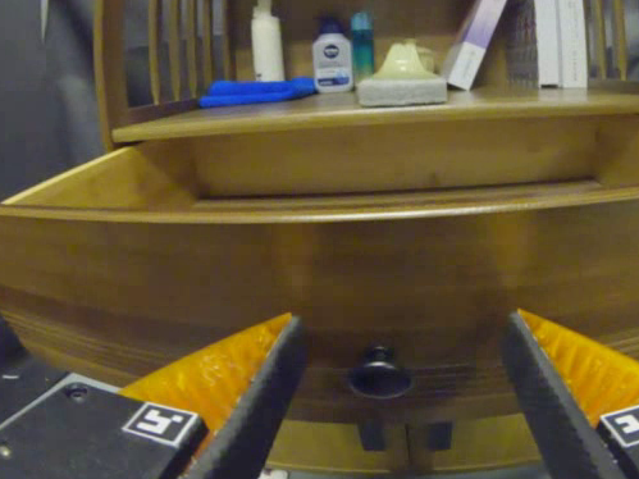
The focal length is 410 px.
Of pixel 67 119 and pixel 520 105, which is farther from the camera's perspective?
pixel 67 119

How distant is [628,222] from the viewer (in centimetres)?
12.3

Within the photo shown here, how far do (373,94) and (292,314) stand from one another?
0.226m

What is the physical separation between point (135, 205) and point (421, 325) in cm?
31.2

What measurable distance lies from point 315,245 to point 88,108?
3.966 feet

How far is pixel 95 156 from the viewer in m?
1.110

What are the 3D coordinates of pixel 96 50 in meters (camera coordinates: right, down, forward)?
(-0.234, -0.190, 0.322)

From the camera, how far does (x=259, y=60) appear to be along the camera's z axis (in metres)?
0.558

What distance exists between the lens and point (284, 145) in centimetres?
44.0

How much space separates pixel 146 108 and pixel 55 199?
19.2 cm

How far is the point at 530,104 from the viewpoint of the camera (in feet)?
0.958

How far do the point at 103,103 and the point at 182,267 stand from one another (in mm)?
285

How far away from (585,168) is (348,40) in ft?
1.343

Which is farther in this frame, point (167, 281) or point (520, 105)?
point (520, 105)

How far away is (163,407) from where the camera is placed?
0.089 m

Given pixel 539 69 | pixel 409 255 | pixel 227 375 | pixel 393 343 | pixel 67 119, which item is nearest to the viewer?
pixel 227 375

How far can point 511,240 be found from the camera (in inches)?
5.30

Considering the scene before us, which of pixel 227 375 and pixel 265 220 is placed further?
pixel 265 220

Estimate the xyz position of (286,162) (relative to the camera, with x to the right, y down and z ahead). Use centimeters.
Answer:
(-3.8, -9.7, 45.3)

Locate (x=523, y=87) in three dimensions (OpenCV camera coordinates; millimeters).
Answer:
(263, -222, 455)

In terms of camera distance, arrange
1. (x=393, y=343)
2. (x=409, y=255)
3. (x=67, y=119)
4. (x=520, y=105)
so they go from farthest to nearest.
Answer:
(x=67, y=119), (x=520, y=105), (x=393, y=343), (x=409, y=255)

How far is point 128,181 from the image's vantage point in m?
0.359

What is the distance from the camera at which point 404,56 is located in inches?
12.03
